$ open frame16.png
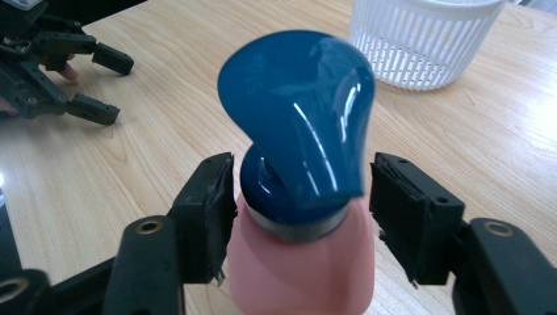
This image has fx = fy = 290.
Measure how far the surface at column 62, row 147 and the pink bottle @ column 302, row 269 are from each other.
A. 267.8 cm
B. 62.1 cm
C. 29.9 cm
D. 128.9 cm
C.
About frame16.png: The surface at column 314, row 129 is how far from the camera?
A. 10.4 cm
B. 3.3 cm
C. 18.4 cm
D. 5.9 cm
D.
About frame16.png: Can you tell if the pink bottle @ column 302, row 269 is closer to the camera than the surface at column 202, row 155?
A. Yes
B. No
A.
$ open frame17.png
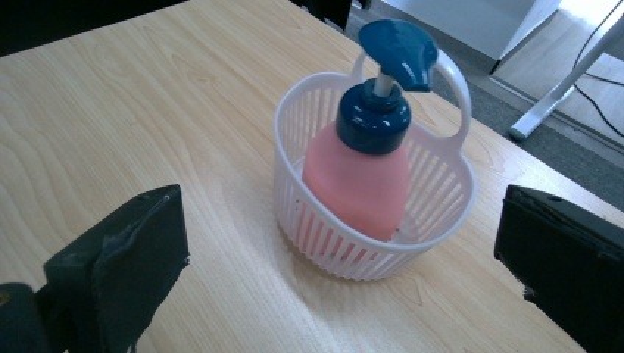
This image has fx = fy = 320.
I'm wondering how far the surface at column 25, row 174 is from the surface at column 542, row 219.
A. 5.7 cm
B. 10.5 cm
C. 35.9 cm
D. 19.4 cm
C.
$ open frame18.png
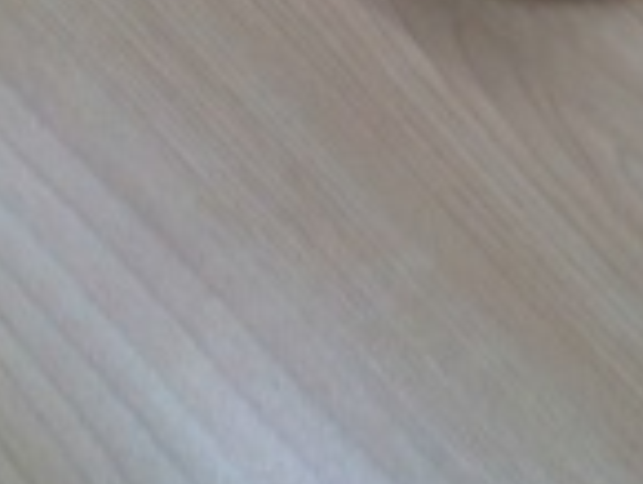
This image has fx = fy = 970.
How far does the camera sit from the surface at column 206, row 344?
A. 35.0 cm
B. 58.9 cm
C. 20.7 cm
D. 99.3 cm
C.
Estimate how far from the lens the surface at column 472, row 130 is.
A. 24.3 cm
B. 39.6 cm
A.
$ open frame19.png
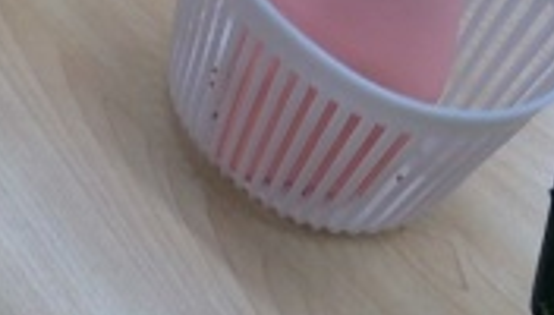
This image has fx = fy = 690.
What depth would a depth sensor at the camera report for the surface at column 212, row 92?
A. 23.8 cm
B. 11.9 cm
A.
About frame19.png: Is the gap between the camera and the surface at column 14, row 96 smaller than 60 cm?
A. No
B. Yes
B.
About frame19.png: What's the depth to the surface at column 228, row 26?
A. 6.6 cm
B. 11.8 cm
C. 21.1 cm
C.
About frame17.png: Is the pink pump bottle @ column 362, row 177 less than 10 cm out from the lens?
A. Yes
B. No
B.
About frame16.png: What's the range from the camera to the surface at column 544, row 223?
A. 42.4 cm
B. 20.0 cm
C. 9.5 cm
B.
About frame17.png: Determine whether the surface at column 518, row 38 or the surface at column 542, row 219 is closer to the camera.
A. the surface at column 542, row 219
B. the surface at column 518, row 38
A.
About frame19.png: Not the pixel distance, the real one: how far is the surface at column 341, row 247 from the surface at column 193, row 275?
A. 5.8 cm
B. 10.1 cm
A.
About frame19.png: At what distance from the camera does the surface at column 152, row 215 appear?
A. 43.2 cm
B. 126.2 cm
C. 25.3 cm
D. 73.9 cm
C.
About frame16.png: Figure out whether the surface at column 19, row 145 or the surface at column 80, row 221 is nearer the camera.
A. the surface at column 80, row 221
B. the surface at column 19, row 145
A.
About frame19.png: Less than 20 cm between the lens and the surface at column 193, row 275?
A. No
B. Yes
A.
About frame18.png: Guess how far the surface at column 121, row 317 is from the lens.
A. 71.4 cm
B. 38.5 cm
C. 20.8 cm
C.
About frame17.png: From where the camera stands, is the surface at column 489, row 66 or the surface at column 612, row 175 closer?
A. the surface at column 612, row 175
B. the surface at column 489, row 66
A.
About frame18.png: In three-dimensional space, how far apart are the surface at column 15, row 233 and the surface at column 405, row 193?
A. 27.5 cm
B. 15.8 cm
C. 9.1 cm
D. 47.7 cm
C.
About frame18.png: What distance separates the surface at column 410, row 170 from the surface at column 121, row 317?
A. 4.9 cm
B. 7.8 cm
B.
